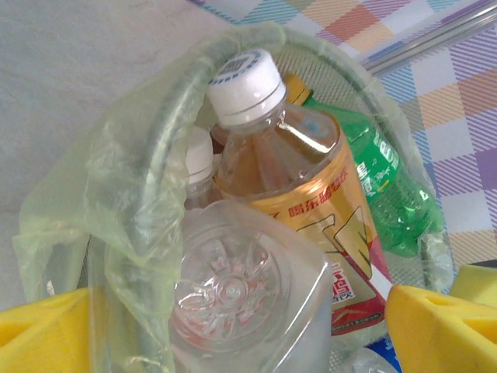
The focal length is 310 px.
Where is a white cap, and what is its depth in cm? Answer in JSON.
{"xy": [247, 88], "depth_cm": 11.7}
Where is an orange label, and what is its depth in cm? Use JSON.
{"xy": [327, 209], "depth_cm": 13.4}
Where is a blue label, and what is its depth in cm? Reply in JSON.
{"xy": [387, 350], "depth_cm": 18.1}
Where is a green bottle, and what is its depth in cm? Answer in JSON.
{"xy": [404, 209], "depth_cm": 21.4}
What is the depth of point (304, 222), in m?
0.135
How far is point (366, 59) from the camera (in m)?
0.826
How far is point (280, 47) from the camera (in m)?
0.163
